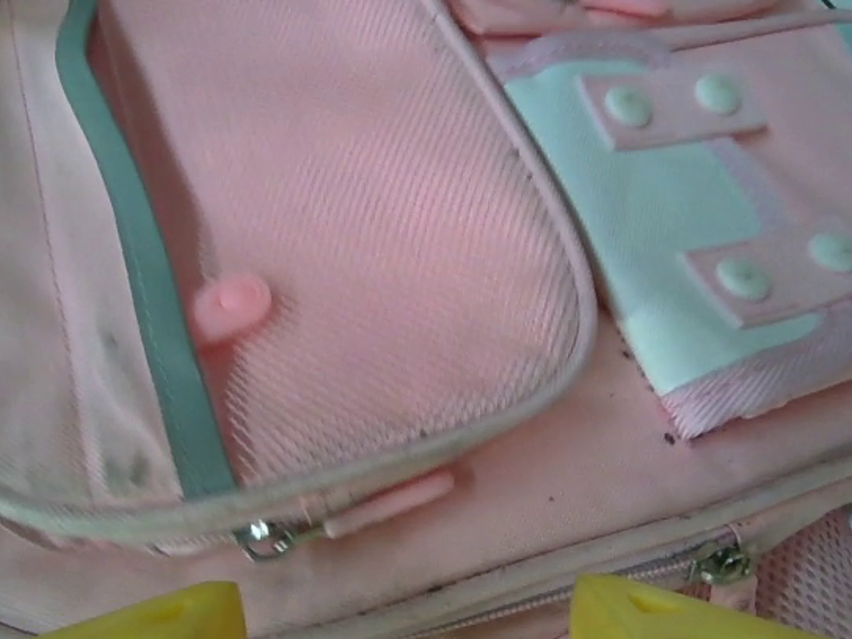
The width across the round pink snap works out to 0.7 in.
